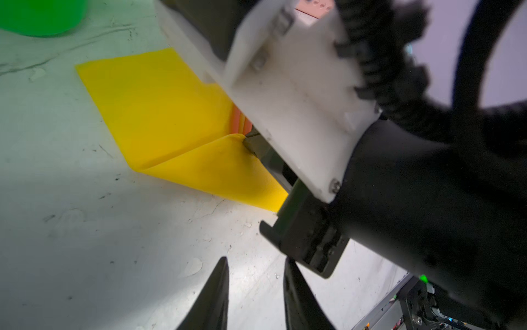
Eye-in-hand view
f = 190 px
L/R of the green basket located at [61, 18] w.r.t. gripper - left
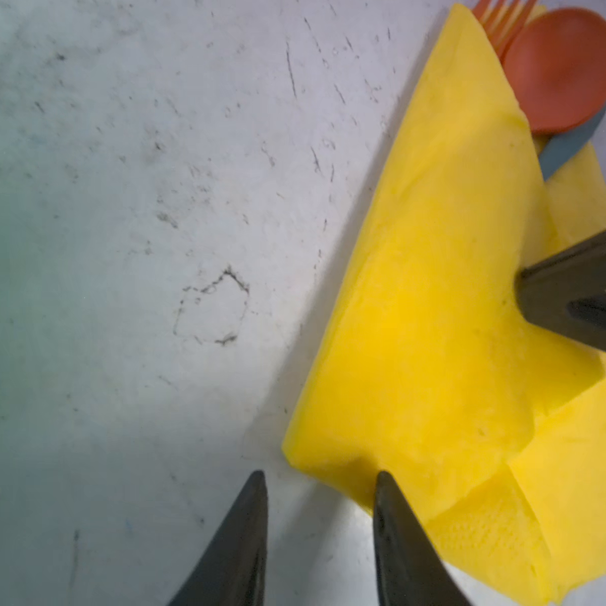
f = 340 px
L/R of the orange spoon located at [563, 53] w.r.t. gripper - right
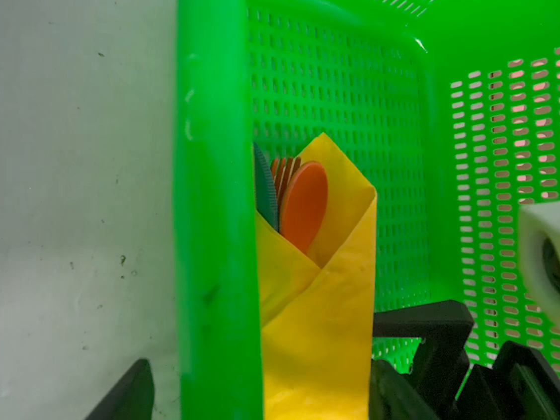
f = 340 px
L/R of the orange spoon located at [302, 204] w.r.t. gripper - right
